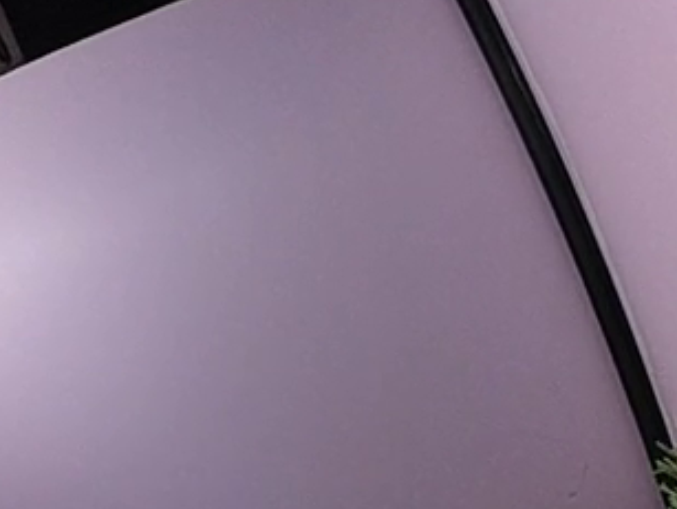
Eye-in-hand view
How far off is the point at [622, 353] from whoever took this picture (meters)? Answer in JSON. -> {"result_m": 1.007}
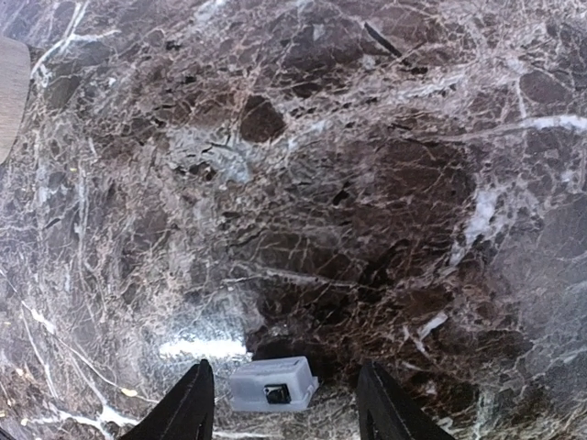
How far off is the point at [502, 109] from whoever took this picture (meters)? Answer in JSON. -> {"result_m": 0.079}
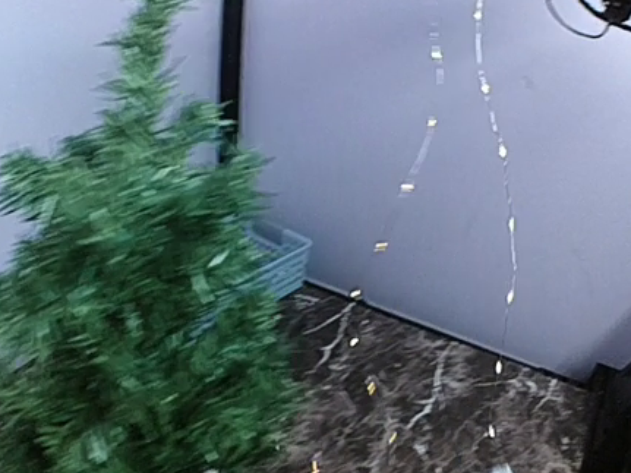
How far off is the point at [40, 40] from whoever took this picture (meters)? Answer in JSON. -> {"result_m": 0.546}
